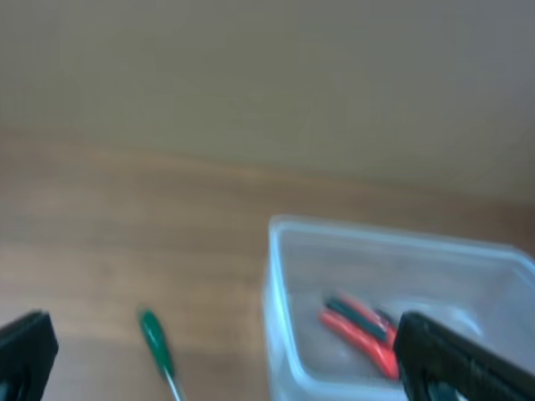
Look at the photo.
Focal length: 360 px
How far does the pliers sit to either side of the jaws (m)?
right by 0.146m
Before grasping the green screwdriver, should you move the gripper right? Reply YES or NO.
NO
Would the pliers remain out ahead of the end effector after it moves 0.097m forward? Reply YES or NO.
YES
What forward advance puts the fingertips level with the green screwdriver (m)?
around 0.195m
